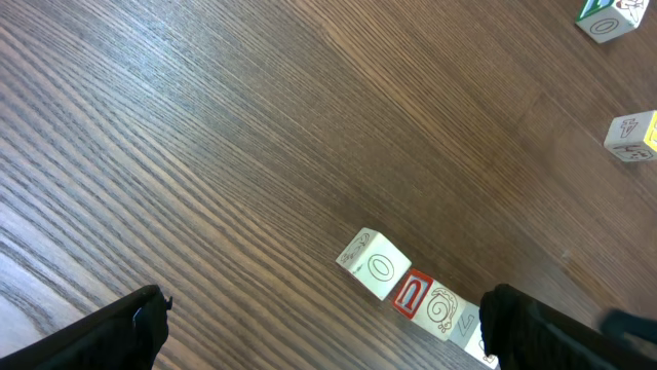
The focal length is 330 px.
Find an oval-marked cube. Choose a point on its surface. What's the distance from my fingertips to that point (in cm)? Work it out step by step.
Where the fingertips would meet: at (326, 304), depth: about 9.5 cm
Oval-marked cube: at (630, 142), depth: about 26.8 cm
Forward = object depth - fingertip depth = 26.8 - 9.5 = 17.3 cm
Right of the fingertips: about 24.6 cm
Down from the fingertips: about -6.9 cm
Straight-line distance = sqrt(forward^2 + right^2 + down^2) = sqrt(17.3^2 + 24.6^2 + (-6.9)^2) = 30.9 cm
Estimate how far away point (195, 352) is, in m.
0.201
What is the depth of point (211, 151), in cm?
20.4
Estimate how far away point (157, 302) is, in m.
0.091
